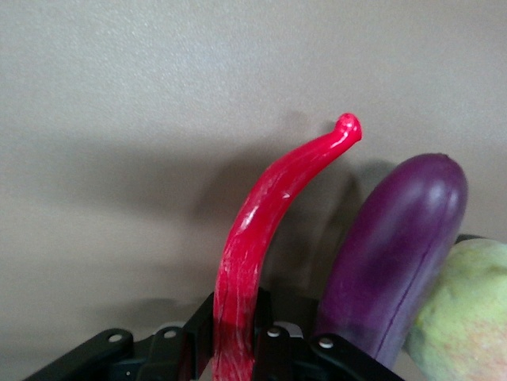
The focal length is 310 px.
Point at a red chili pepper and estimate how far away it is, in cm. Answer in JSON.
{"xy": [257, 238], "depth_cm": 12.2}
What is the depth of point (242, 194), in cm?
13.9
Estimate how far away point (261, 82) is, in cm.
12.8
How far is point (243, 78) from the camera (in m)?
0.126
